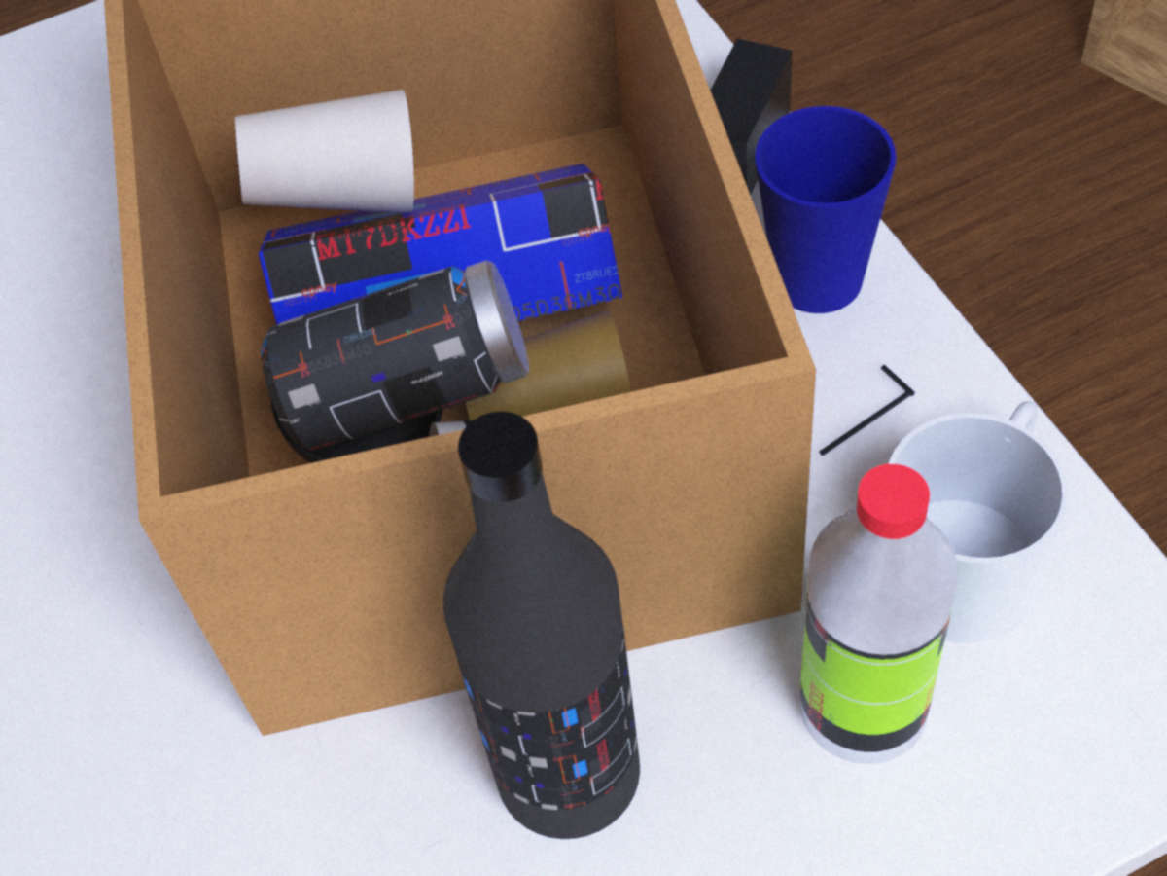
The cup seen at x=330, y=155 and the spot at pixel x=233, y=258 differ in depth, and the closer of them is the cup seen at x=330, y=155.
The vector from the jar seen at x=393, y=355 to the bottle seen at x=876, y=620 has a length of 27.4 centimeters.
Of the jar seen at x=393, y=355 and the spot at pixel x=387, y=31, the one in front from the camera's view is the jar seen at x=393, y=355.
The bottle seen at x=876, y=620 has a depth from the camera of 72.0 centimeters.
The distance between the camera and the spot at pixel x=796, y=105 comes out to 232.4 centimeters.
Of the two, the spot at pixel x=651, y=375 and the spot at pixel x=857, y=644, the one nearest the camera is the spot at pixel x=857, y=644.
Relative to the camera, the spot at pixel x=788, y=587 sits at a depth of 86.8 centimeters.
